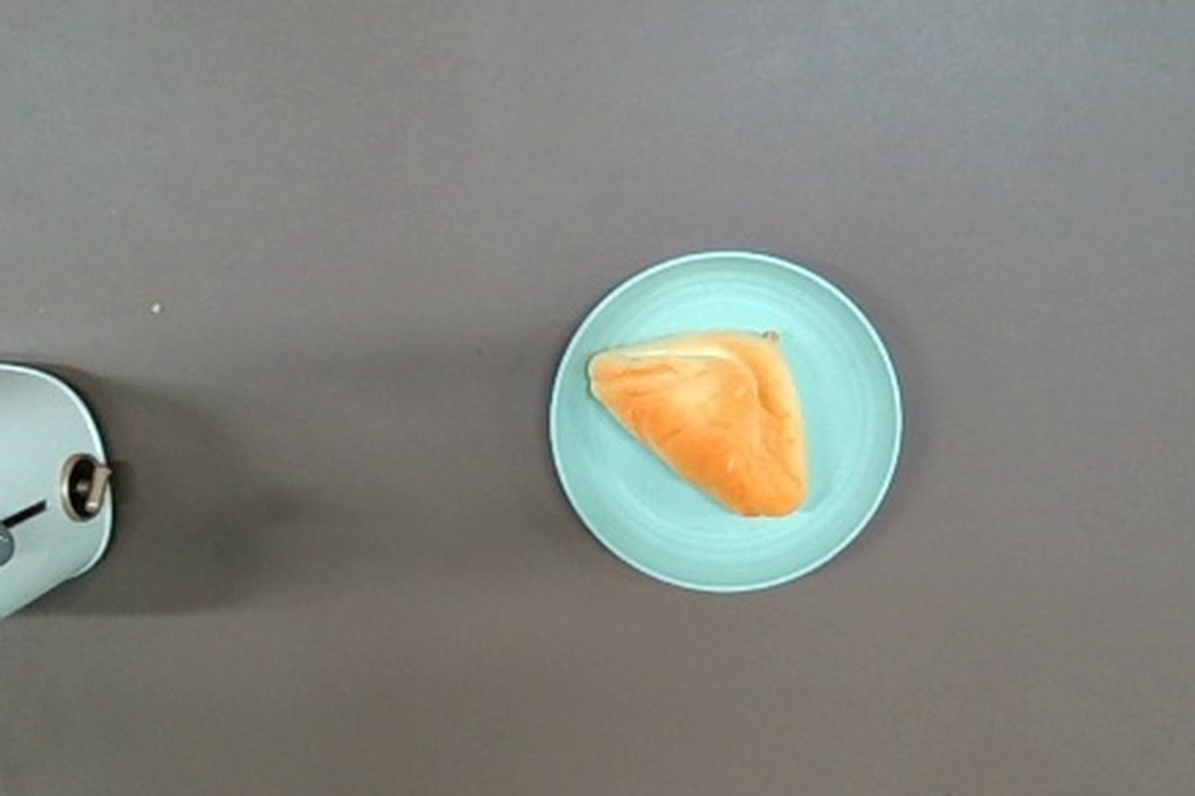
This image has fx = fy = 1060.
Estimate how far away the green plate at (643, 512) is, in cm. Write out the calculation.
Physical size ≈ 20.1 cm
Opposite edges: (551, 422), (901, 422)
Size in the image = 901 - 551 = 350 px
Distance = focal length · physical size / size in the image = 1060 · 20.1 / 350 = 60.9 cm
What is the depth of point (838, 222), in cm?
59.4
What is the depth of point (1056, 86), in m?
0.57
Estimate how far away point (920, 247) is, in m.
0.59
